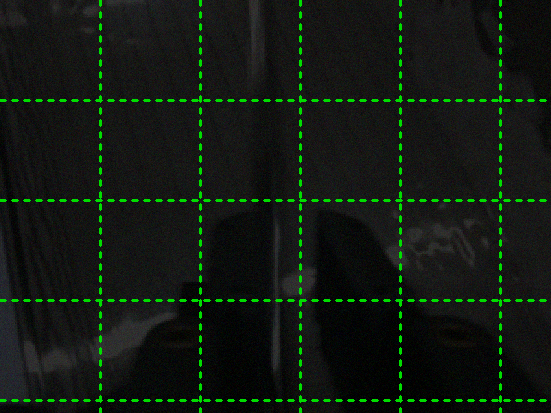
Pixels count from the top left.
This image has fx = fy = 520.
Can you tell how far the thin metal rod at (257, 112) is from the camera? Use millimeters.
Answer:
About 203 mm.
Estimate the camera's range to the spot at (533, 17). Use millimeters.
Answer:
About 158 mm.
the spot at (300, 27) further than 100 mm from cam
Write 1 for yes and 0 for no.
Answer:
1
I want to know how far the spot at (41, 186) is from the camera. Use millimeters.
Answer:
About 137 mm.
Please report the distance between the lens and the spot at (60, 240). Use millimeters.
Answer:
About 146 mm.
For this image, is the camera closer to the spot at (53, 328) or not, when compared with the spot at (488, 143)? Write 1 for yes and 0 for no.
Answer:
1
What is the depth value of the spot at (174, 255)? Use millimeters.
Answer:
About 174 mm.
